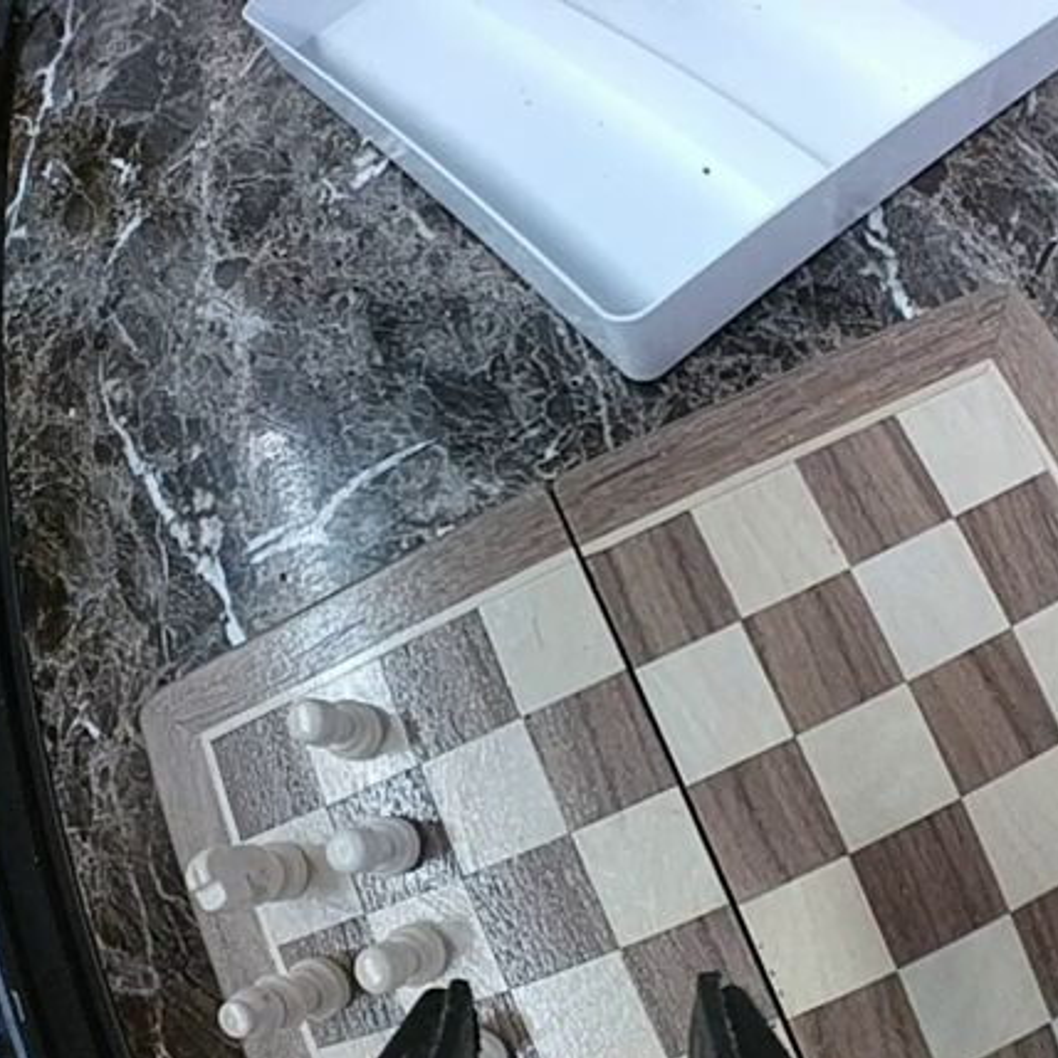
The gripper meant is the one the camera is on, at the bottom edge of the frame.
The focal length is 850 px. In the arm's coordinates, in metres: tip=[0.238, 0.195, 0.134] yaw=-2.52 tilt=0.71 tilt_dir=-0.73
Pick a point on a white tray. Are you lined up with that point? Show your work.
White tray: pixel (656, 154)
Going straight down, the gripper lands at: (665, 917)
Error right in the picture ~ 0.004 m
Error up in the picture ~ 0.237 m
Picture right, in the arm's axes = (cos(yaw), sin(yaw)) = (cos(-2.52), sin(-2.52)) = (-0.813, -0.582)
Picture up, in the arm's axes = (-sin(yaw), cos(yaw)) = (0.582, -0.813)
Move = error right * picture right + error up * picture up = 0.004 * (-0.813, -0.582) + 0.237 * (0.582, -0.813) = (0.135, -0.195) m
Target = tip + move = (0.238, 0.195) + (0.135, -0.195) = (0.373, 0.000) m
Distance to move = sqrt(0.135**2 + (-0.195)**2) = 0.237 m
Lined up (within 0.02 m)? 0.237 >= 0.02, so no
